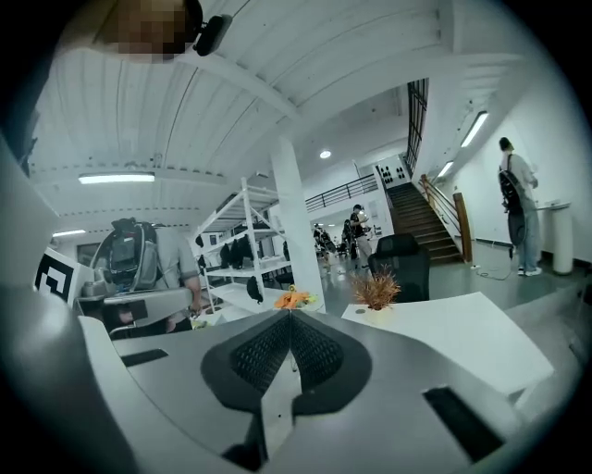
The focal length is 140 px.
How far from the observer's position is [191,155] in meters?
1.649

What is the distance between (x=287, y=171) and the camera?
61.51 inches

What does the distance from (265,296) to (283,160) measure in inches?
60.50

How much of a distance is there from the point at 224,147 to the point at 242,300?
2.205 meters

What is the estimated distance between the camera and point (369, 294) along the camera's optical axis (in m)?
0.524

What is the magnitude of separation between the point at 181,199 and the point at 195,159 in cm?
146.5

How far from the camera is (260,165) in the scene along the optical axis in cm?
204.0

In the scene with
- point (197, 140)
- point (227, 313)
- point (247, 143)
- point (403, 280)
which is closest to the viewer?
point (403, 280)

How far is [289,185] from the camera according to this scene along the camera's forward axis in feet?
5.126

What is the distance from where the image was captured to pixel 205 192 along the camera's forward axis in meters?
2.749

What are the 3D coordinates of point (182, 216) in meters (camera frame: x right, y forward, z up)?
(-3.343, 3.528, 0.708)

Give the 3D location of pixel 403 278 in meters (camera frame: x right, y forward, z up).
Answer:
(0.838, 0.886, -0.294)

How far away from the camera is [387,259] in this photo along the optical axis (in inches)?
37.80

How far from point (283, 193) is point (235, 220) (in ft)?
3.519

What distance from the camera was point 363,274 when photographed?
277.6 centimetres

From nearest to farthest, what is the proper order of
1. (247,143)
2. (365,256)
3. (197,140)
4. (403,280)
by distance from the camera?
1. (403,280)
2. (197,140)
3. (247,143)
4. (365,256)

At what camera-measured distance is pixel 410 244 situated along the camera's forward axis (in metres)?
0.893

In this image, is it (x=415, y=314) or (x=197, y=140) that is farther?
(x=197, y=140)

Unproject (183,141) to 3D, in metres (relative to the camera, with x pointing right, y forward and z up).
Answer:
(-1.457, 1.329, 1.302)

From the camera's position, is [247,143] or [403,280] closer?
[403,280]

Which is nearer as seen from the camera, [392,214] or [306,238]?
[306,238]

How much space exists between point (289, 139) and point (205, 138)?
1.127 metres

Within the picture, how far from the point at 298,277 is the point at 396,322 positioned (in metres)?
1.099
